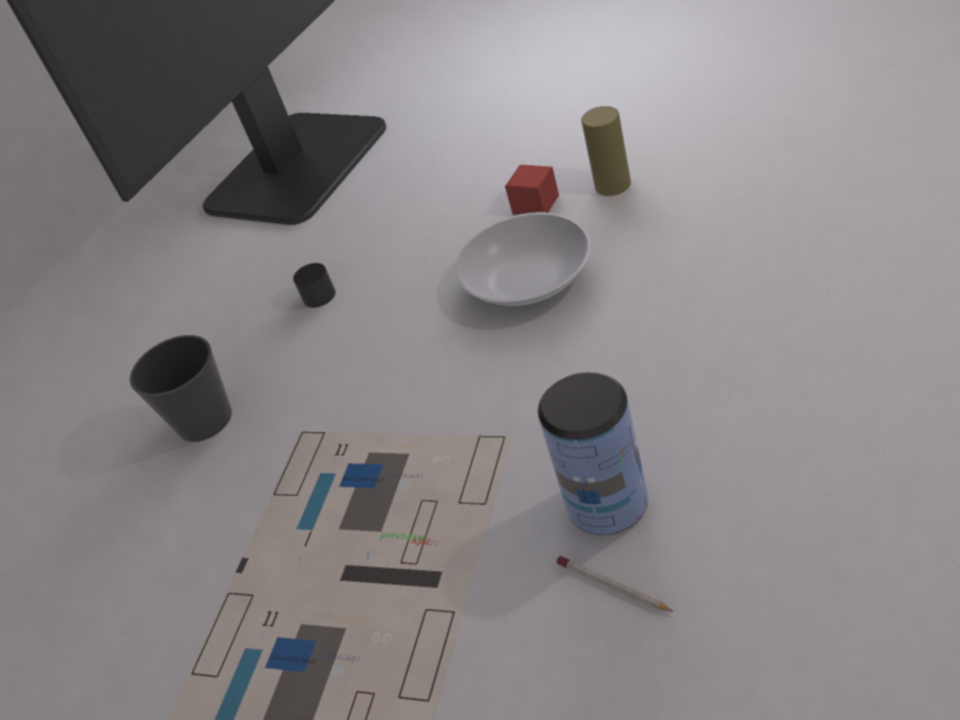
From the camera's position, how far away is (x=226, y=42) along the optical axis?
3.926 feet

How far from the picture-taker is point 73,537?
3.169 ft

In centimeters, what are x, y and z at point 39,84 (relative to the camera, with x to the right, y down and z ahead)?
(-72.8, -45.5, 174.4)

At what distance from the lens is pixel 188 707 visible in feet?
2.638

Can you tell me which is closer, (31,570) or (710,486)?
(710,486)

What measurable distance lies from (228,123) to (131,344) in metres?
0.450

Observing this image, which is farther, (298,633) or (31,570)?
(31,570)

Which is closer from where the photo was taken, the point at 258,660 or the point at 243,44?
the point at 258,660

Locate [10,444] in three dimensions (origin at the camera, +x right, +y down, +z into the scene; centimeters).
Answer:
(-48.2, 8.7, 108.5)

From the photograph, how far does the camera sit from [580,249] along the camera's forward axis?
1056 millimetres

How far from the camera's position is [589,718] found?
720 mm

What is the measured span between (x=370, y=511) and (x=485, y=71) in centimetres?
72.8

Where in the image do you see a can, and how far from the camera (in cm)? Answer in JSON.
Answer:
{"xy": [594, 452], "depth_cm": 75.3}

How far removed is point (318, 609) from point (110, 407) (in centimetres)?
38.4

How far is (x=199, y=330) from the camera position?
114.7 centimetres

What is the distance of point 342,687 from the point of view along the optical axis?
784 millimetres

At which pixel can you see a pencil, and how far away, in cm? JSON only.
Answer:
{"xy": [612, 584], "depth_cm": 78.4}

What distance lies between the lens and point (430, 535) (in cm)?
86.6

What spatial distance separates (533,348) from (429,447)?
143mm
